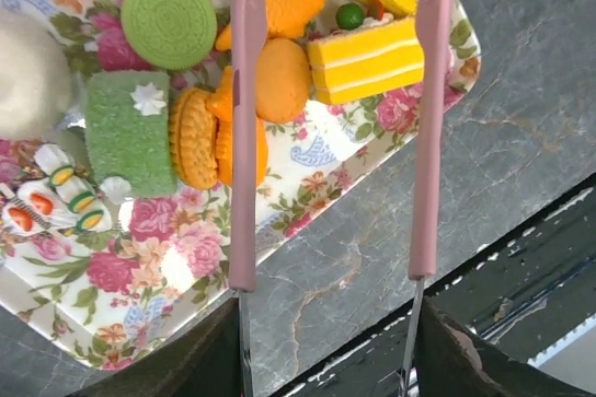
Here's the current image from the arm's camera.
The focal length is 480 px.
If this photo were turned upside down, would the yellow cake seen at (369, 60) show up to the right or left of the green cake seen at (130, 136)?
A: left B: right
A
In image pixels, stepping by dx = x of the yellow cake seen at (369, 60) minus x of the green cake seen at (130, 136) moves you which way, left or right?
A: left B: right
B
